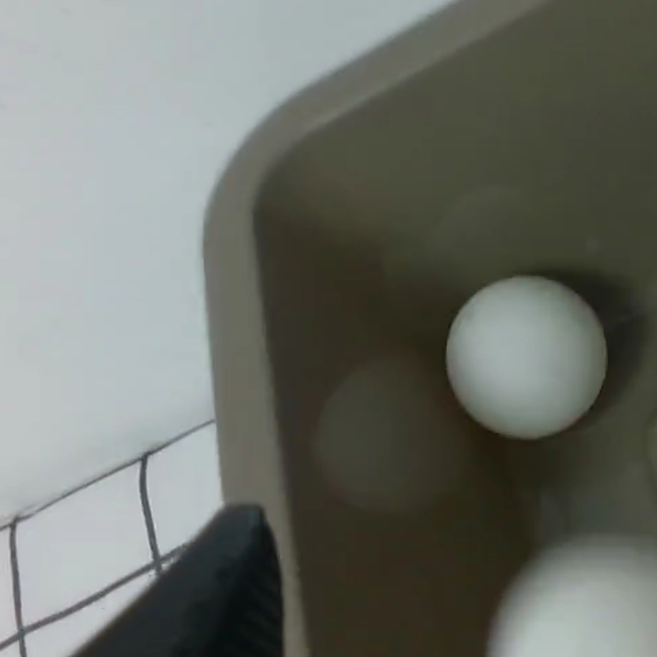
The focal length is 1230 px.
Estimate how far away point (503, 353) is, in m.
0.272
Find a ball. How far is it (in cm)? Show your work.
Location: (525, 332)
Endpoints: (469, 300), (582, 413)
Span in the image = sqrt((582 - 469)**2 + (413 - 300)**2) = 160 px
Real span ~ 3.7 cm
Distance from the camera = focal length * real span / span in the image = 1230 * 3.7 / 160 = 28.4 cm
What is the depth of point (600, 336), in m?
0.288
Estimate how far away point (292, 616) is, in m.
0.188
